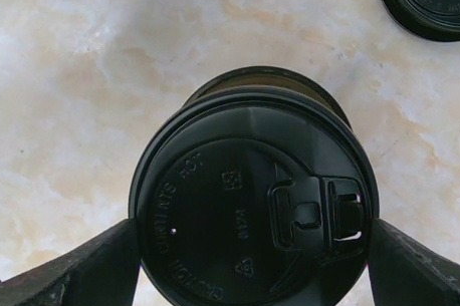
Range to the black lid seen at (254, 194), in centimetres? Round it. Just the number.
14
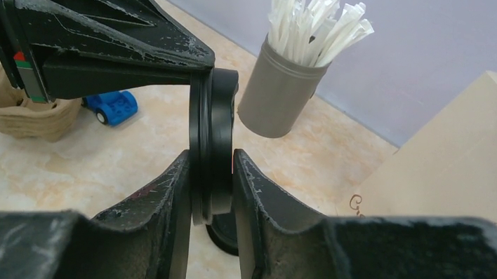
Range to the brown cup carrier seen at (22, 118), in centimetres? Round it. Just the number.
35
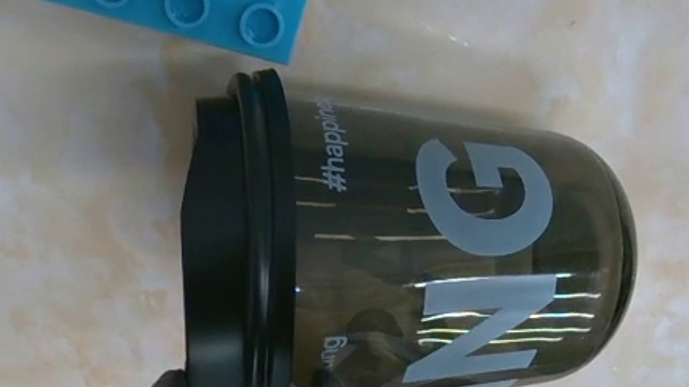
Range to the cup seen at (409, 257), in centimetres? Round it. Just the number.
14
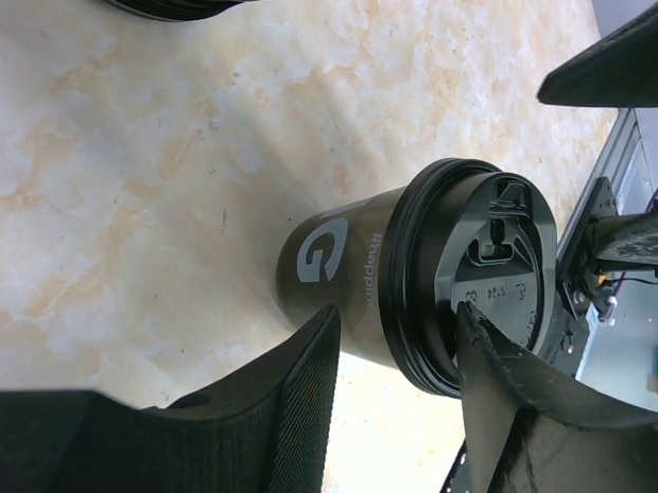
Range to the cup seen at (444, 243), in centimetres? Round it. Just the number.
14
